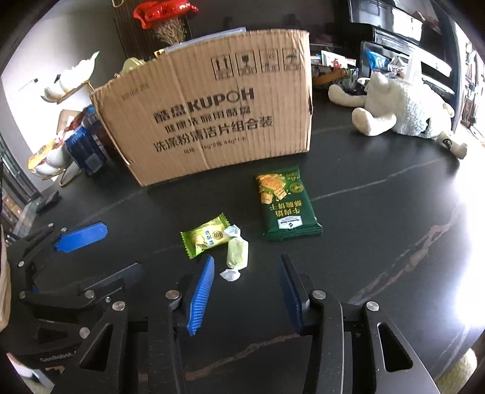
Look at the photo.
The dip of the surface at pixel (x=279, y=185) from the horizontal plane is 3°.
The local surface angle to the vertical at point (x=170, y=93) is 1°.
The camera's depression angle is 49°.
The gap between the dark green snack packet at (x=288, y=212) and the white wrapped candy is 0.017 meters.
